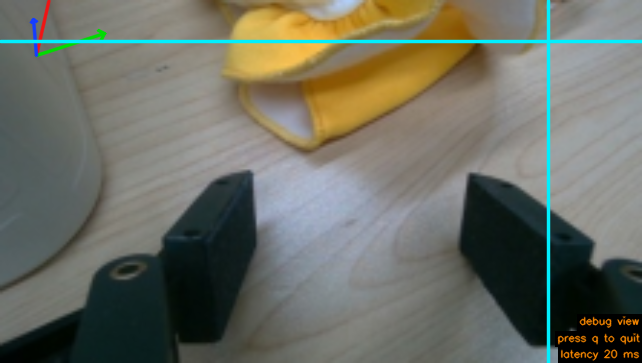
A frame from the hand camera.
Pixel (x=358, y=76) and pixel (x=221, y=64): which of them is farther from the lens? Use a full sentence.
Between pixel (x=221, y=64) and pixel (x=358, y=76), the one that lies farther from the camera is pixel (x=221, y=64).

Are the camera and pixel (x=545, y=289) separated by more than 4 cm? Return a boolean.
true

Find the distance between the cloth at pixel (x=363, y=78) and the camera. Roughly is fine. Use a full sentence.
The scene depth at the cloth at pixel (x=363, y=78) is 12 cm.

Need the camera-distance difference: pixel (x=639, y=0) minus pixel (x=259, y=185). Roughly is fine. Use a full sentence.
The depth of pixel (x=639, y=0) exceeds that of pixel (x=259, y=185) by 5 cm.

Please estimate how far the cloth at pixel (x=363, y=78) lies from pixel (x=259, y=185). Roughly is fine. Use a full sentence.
The distance of the cloth at pixel (x=363, y=78) from pixel (x=259, y=185) is about 5 cm.

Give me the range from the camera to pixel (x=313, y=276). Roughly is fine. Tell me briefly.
The camera sees pixel (x=313, y=276) at a depth of 10 cm.

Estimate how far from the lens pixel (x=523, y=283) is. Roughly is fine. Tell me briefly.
The z-distance from the camera to pixel (x=523, y=283) is 7 cm.

